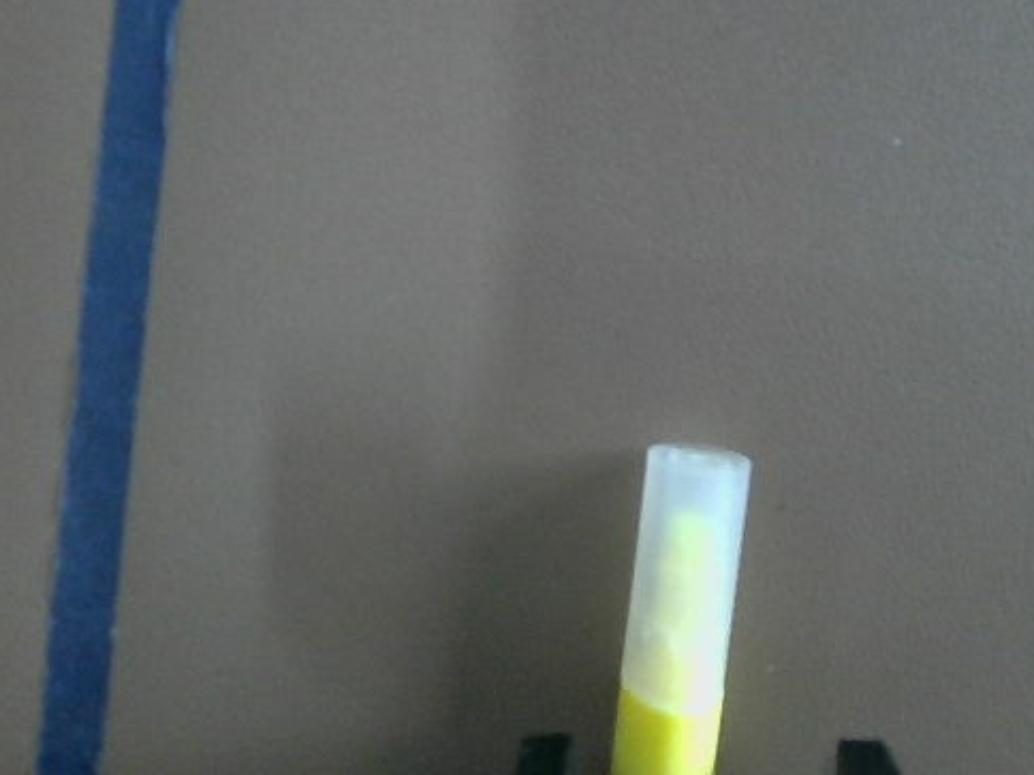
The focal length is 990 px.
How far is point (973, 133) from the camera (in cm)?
15.5
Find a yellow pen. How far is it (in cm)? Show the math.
Location: (695, 487)
Edges: (631, 607), (728, 618)
Size in the image = √((728 − 631)² + (618 − 607)²) = 98 px
Actual size ≈ 1.5 cm
Depth = focal length × actual size / size in the image = 990 × 1.5 / 98 = 15.2 cm
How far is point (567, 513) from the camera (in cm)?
15.6
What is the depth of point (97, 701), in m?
0.154
